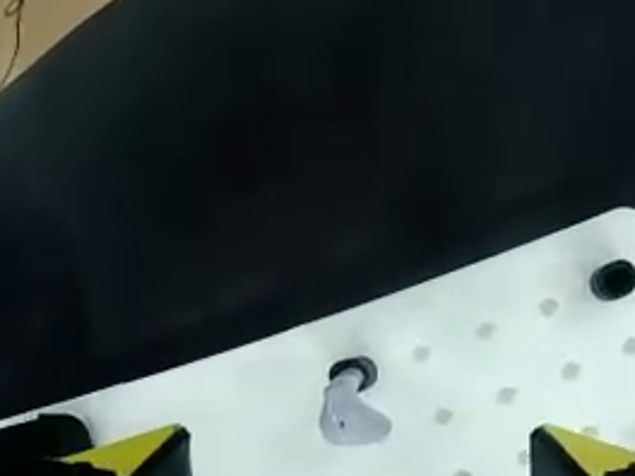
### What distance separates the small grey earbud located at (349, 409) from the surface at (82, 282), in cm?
14cm

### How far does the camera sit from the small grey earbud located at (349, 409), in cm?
12cm

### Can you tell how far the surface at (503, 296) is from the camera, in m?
0.14m

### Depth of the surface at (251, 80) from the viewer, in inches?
8in

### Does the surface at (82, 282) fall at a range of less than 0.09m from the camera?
no

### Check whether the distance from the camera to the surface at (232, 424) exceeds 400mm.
no

